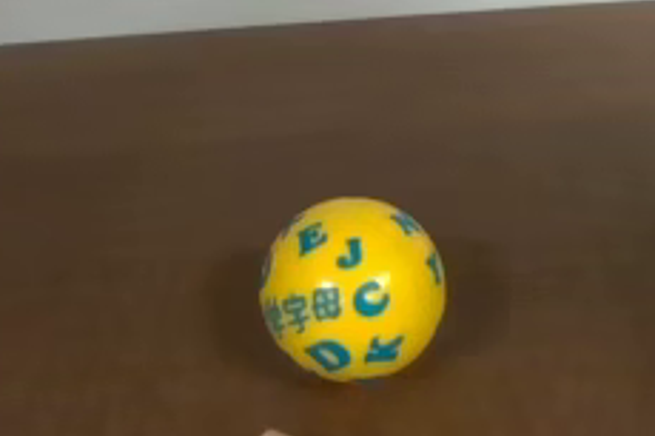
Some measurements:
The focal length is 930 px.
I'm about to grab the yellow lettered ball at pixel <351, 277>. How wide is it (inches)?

2.4 in, roughly.

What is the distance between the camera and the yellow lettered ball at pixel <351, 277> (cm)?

About 30.2 cm.

